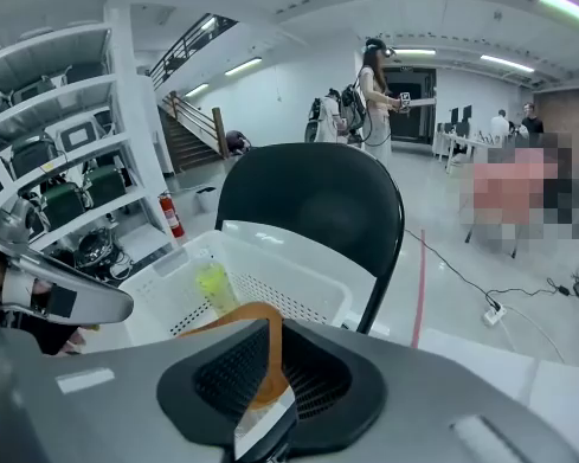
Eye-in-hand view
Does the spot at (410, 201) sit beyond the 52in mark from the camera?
yep

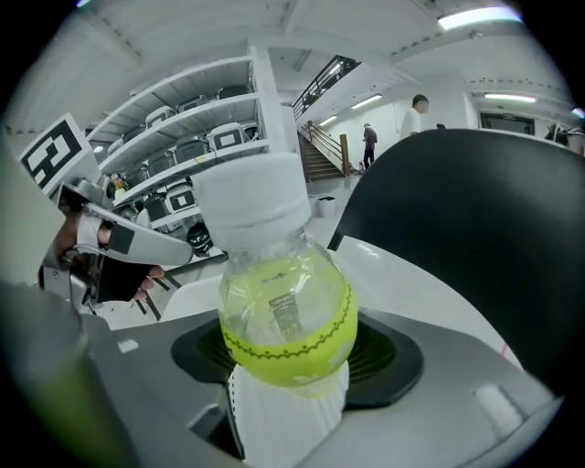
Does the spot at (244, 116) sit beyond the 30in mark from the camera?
yep

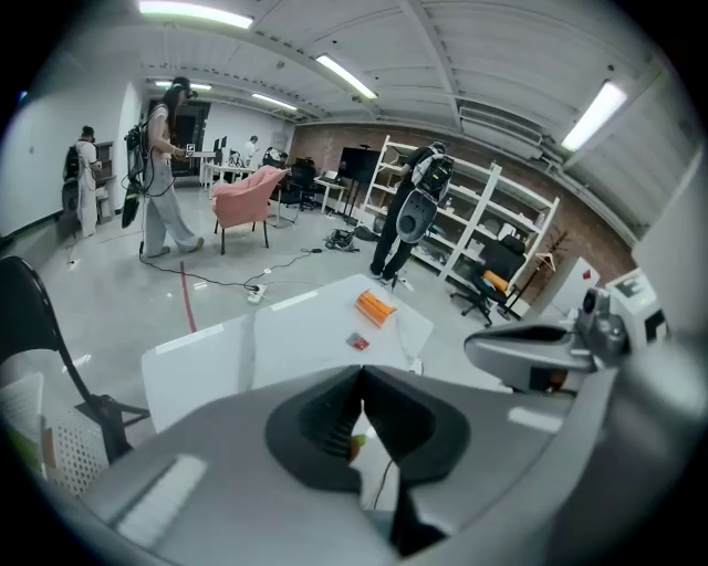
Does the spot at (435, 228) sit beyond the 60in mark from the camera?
yep

